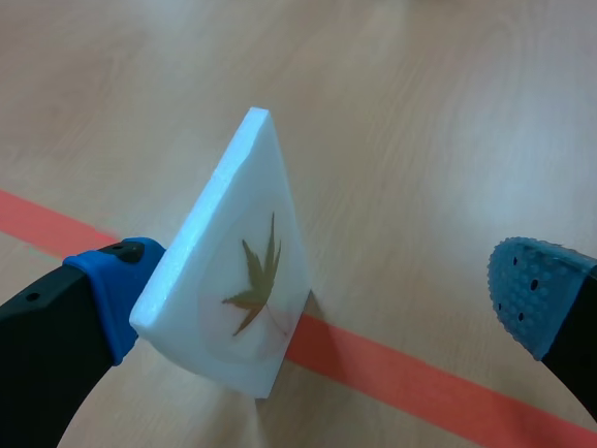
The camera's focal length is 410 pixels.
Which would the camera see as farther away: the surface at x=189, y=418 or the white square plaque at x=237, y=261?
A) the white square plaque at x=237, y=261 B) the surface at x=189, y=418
B
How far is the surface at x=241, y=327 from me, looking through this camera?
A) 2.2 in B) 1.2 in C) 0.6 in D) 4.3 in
D
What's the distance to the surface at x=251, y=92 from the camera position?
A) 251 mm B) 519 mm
A
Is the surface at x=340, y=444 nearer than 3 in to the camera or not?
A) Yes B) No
B
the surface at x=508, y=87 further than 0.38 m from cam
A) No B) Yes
A
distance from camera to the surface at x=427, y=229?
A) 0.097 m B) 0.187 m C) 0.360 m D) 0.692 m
B
